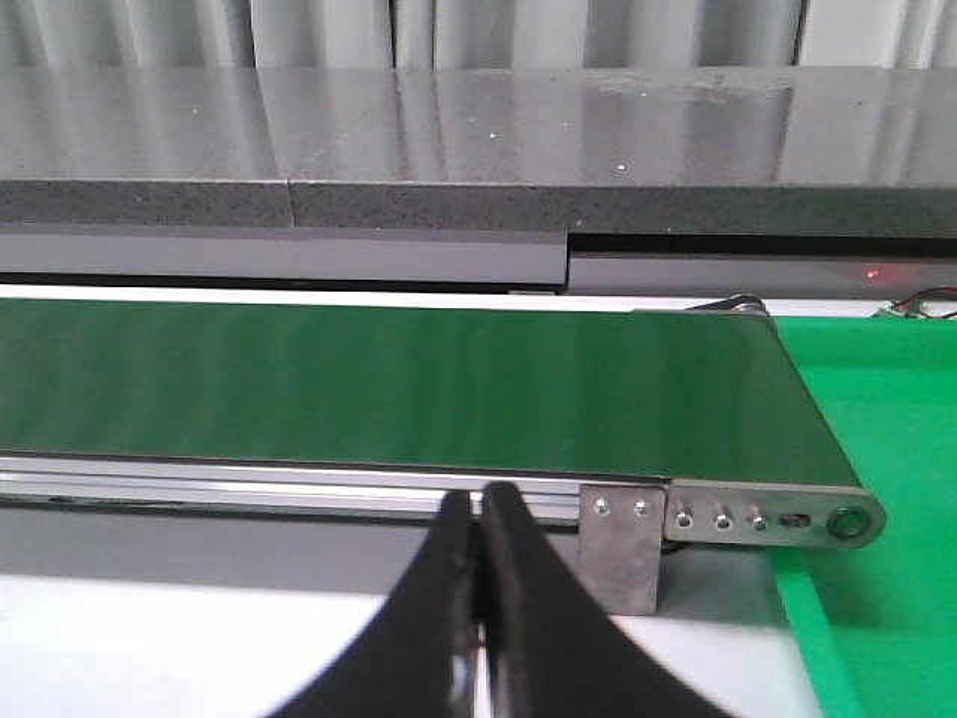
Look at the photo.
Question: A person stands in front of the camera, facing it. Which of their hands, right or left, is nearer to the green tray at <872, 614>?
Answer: left

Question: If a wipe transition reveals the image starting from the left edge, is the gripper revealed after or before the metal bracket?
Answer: before

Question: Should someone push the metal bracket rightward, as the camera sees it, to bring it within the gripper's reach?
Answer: no

